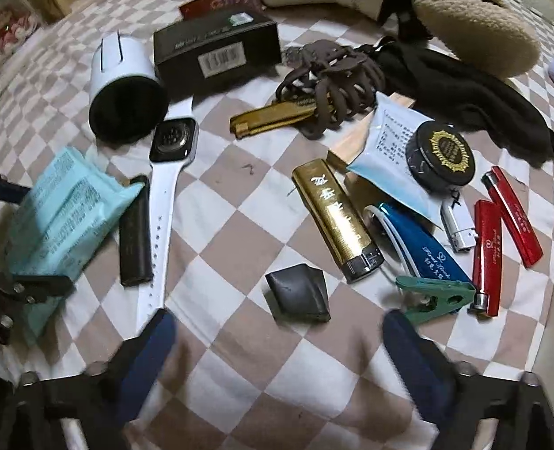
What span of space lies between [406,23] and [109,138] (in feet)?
1.045

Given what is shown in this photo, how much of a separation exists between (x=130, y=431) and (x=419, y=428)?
6.86 inches

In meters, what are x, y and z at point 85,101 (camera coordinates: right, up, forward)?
(-0.217, 0.142, 0.230)

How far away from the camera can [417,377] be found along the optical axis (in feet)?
0.221

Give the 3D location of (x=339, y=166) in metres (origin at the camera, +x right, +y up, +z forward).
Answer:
(0.042, 0.039, 0.177)

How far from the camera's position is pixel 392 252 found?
0.498ft

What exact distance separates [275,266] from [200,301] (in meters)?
0.049

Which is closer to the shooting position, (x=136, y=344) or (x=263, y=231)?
(x=136, y=344)

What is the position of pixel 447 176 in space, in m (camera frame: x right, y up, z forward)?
(0.101, 0.030, 0.138)

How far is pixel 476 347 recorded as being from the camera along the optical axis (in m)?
0.123

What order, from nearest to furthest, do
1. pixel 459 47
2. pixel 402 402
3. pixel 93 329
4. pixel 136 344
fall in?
pixel 136 344 → pixel 402 402 → pixel 93 329 → pixel 459 47

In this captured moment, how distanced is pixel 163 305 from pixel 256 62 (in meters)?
0.197

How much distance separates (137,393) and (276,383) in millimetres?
83

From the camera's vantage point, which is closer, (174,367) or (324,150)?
(174,367)

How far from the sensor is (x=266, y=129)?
0.194 meters

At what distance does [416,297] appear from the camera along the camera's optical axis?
0.139 metres

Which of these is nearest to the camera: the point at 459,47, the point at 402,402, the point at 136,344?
the point at 136,344

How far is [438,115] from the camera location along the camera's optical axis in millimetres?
184

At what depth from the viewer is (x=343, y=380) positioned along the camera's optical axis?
0.127 m

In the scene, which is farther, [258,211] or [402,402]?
[258,211]

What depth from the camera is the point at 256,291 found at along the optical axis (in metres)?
0.151

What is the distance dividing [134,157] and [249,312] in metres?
0.152

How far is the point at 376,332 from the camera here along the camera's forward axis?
5.37 inches
